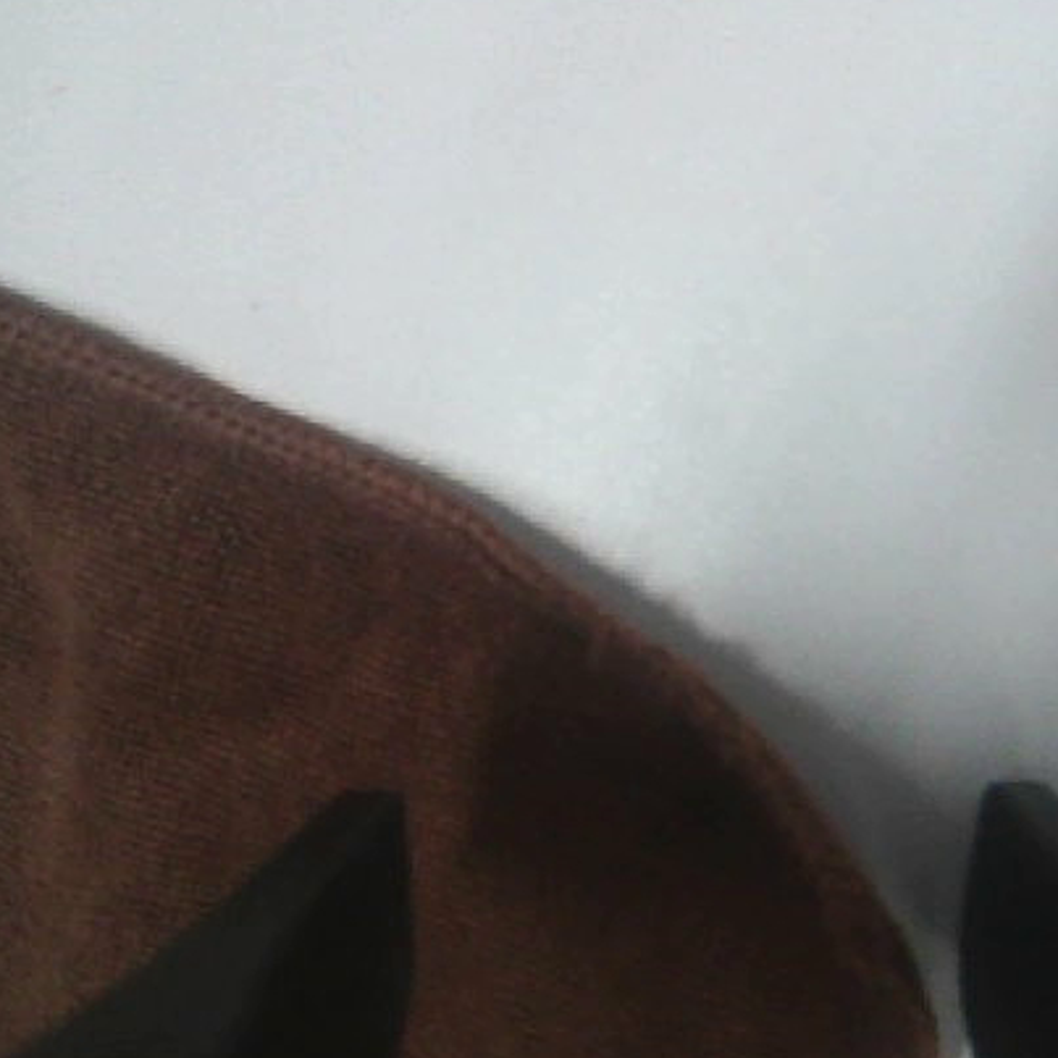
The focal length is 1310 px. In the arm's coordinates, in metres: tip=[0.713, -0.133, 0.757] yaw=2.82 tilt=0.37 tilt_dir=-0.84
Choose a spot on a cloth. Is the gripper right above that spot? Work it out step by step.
Cloth: pixel (237, 697)
Where the gripper would land: (734, 818)
Offset right in the image: about -0.058 m
Offset up in the image: about 0.008 m
Image right, in the arm's axes = (cos(yaw), sin(yaw)) = (cos(2.82), sin(2.82)) = (-0.949, 0.316)
Image up, in the arm's axes = (-sin(yaw), cos(yaw)) = (-0.316, -0.949)
Move = offset right * image right + offset up * image up = -0.058 * (-0.949, 0.316) + 0.008 * (-0.316, -0.949) = (0.053, -0.026) m
Target = tip + move = (0.713, -0.133) + (0.053, -0.026) = (0.766, -0.159) m
Length of the move = sqrt(0.053^2 + (-0.026)^2) = 0.059 m
Lined up (within 0.02 m)? 0.059 >= 0.02, so no
